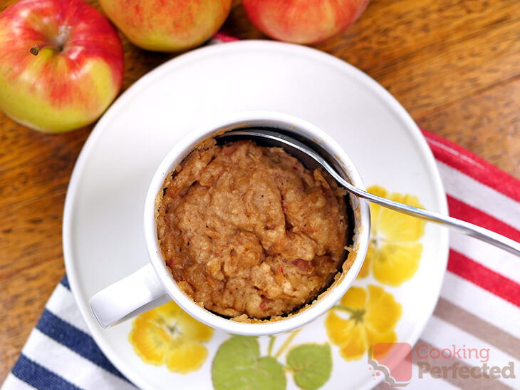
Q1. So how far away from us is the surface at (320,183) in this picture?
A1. The surface at (320,183) is at a depth of 33.9 cm.

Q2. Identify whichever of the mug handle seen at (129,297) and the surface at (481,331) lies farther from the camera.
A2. Out of the mug handle seen at (129,297) and the surface at (481,331), the one further from the camera is the surface at (481,331).

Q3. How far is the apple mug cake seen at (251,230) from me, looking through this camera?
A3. The apple mug cake seen at (251,230) is at a depth of 33.2 cm.

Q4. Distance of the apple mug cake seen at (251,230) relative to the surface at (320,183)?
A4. The Euclidean distance from the surface at (320,183) to the apple mug cake seen at (251,230) measures 3.7 cm.

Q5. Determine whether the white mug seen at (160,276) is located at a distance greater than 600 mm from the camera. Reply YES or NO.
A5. NO

